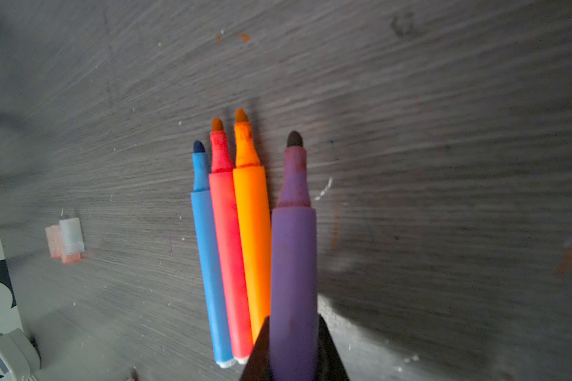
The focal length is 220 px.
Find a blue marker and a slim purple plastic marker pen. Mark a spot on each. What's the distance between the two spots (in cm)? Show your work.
Blue marker: pixel (200, 195), depth ≈ 11.8 cm
Slim purple plastic marker pen: pixel (299, 377), depth ≈ 6.1 cm
Gap in the image plane ≈ 7.0 cm
Depth gap = 11.8 - 6.1 = 5.7 cm
Total distance = √(gap in the image plane² + depth gap²) = √(7.0² + 5.7²) = 9.0 cm
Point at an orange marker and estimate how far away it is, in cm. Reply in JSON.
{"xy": [249, 175], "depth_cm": 10.1}
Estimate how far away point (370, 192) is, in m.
0.088
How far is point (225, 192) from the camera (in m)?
0.110
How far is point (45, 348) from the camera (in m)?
0.432
